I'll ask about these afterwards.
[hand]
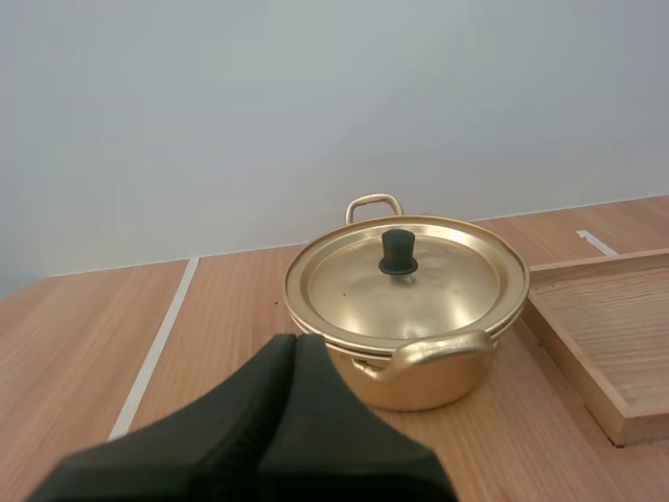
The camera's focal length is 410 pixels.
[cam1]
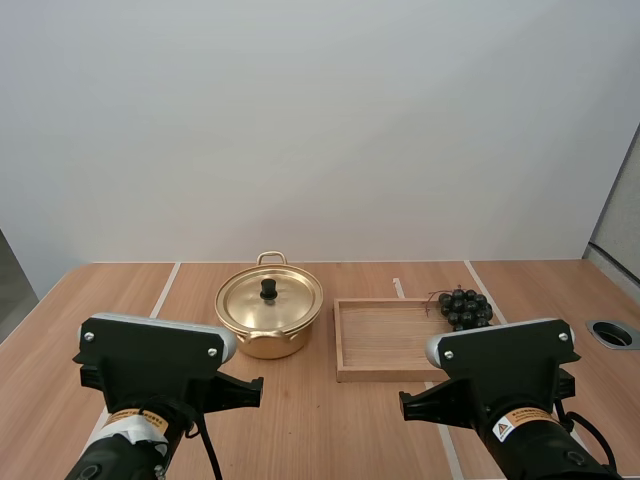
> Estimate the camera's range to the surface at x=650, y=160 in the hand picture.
Roughly 19.2 inches.
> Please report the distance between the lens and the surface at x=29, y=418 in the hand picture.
It's 11.7 inches away.
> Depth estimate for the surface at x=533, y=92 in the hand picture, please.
Somewhere near 17.2 inches.
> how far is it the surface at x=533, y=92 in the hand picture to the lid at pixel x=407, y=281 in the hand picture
The distance is about 11.9 inches.
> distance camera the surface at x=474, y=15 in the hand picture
15.6 inches from the camera.
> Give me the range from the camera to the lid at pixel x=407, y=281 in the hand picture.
10.6 inches from the camera.
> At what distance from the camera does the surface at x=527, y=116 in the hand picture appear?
The surface at x=527, y=116 in the hand picture sits about 17.7 inches away.
